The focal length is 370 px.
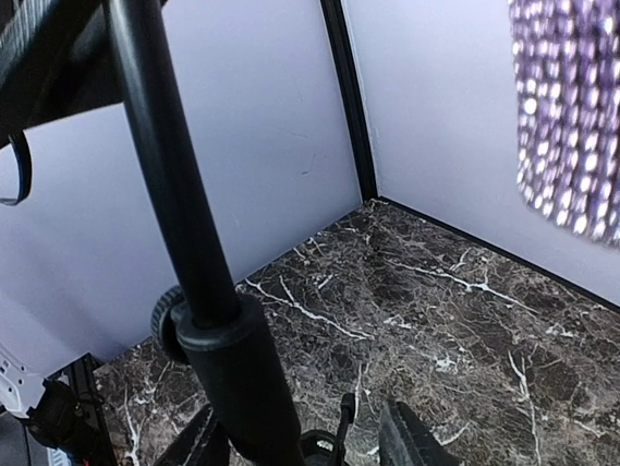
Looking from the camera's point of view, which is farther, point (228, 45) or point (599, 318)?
point (228, 45)

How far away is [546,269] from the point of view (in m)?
0.558

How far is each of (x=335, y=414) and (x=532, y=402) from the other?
0.845ft

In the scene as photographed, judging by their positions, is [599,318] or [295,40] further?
[295,40]

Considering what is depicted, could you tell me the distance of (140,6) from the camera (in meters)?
0.050

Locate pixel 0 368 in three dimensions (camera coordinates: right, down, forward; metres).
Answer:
(-0.371, 0.164, 0.321)

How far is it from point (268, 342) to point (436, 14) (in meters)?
0.602

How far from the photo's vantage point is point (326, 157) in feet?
2.638

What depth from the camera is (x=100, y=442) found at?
0.446 meters

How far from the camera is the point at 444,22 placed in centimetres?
49.9

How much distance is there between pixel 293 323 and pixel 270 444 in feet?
1.706

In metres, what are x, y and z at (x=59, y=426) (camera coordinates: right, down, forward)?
(-0.329, 0.255, 0.370)

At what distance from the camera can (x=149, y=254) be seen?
2.110 ft

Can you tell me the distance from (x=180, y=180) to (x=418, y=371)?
484mm

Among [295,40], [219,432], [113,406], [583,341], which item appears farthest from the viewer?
[295,40]

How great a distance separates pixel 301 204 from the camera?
0.809 m

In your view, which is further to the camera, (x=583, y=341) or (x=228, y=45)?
(x=228, y=45)

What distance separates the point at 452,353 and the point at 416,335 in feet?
0.204

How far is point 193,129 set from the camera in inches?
24.03

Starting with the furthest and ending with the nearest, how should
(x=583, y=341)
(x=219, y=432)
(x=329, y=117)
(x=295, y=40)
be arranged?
(x=329, y=117)
(x=295, y=40)
(x=583, y=341)
(x=219, y=432)

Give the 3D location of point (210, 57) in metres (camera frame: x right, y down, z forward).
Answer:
(-0.169, -0.301, 0.578)

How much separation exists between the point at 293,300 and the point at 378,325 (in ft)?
0.526

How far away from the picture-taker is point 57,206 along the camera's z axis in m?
0.514
